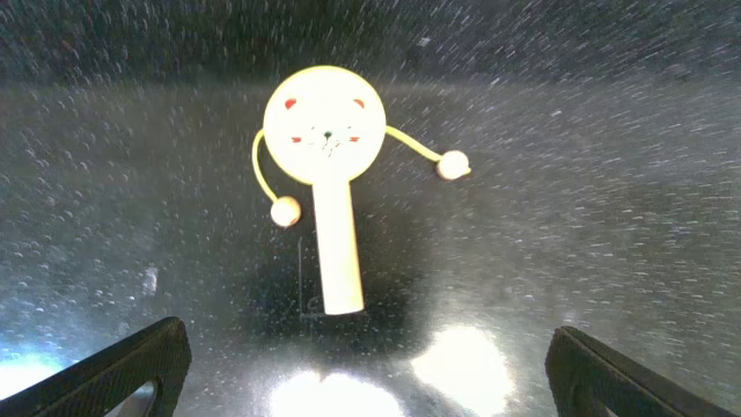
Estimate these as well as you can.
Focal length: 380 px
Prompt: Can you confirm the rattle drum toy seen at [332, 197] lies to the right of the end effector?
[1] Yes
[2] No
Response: 2

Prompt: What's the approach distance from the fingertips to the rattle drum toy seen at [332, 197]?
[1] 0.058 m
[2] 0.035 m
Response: 1

